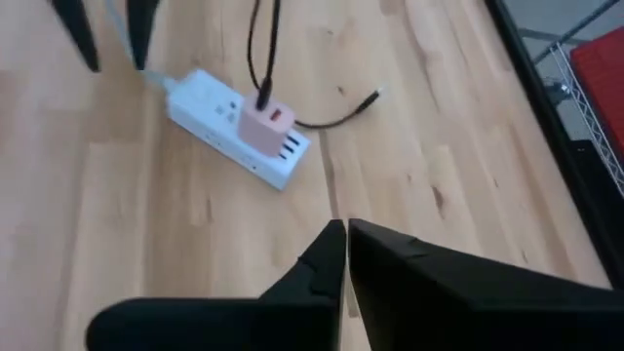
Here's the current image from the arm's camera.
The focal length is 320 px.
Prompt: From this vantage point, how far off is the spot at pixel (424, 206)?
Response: 35.9 cm

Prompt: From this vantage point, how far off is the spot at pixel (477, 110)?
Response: 44.7 cm

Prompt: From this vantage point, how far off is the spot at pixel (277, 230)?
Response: 29.9 cm

